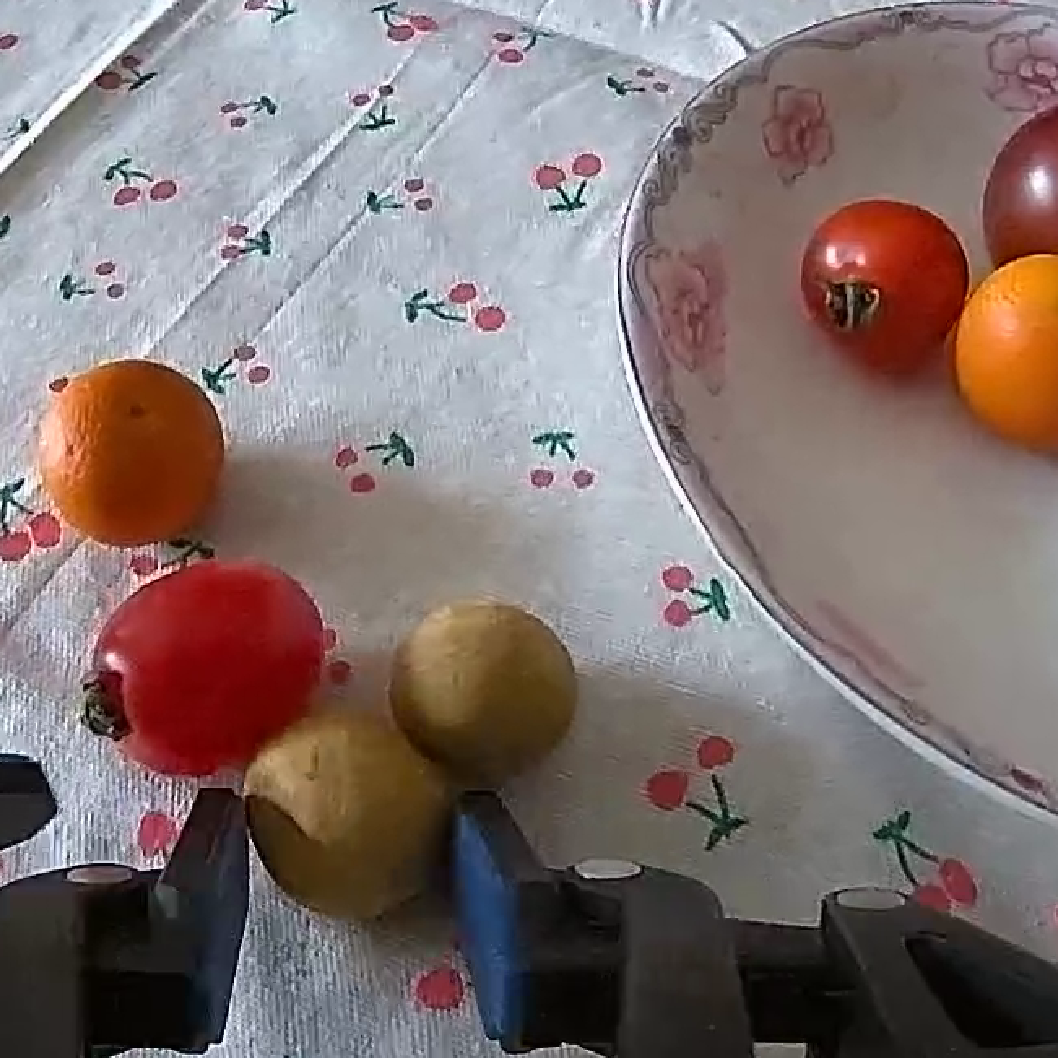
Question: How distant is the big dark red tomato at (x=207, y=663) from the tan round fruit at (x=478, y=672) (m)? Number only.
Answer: 0.037

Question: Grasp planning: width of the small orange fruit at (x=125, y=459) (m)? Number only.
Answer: 0.031

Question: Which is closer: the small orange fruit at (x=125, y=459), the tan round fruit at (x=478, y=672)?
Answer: tan round fruit

